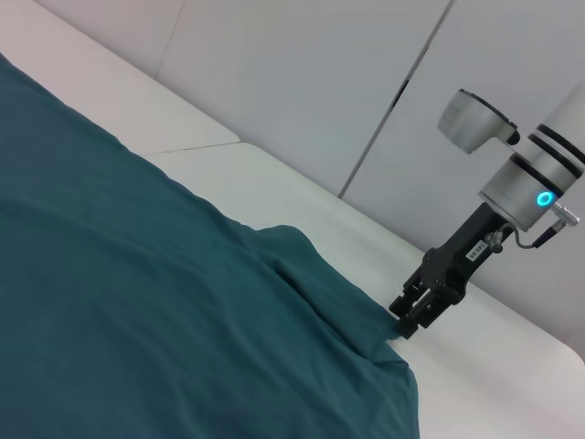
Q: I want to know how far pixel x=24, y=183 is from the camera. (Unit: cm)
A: Maybe 47.9 centimetres.
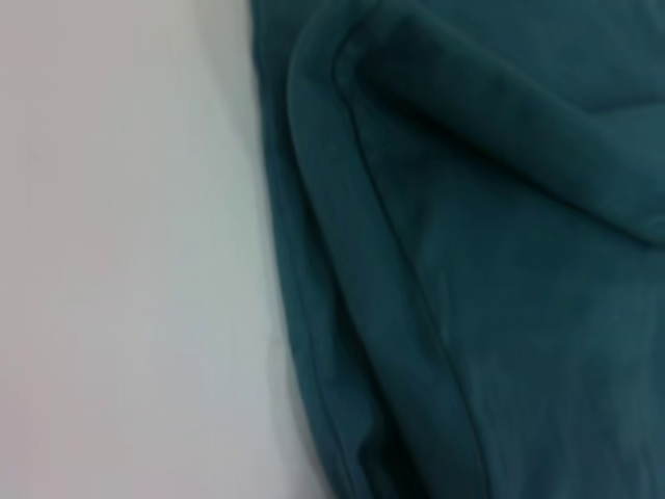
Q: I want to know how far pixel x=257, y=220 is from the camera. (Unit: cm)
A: Maybe 20.3 centimetres.
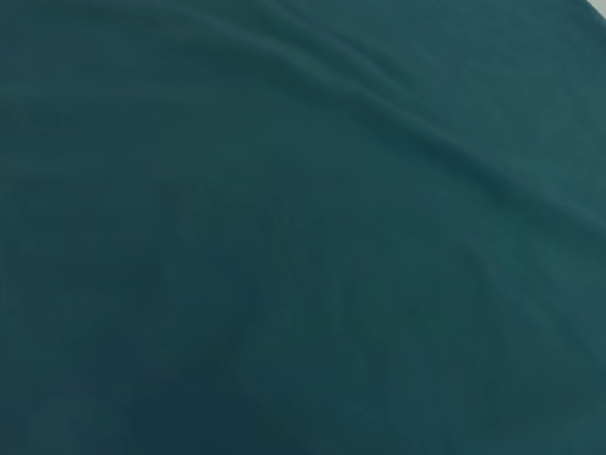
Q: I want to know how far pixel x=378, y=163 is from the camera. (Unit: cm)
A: Maybe 44.1 centimetres.
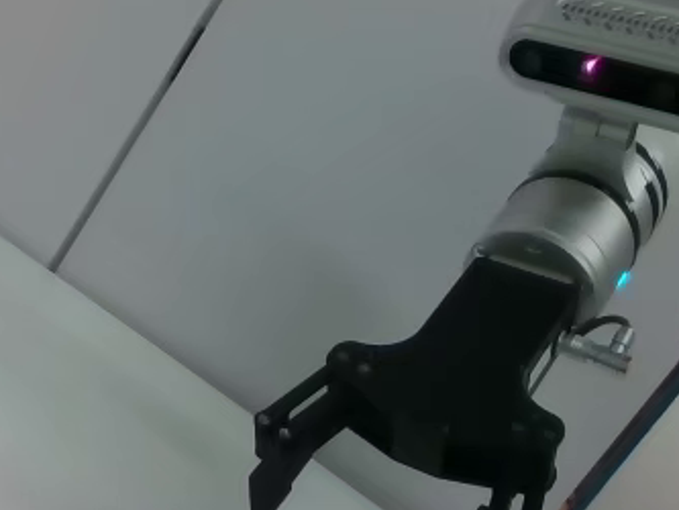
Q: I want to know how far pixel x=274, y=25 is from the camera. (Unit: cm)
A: Maybe 83.2 centimetres.
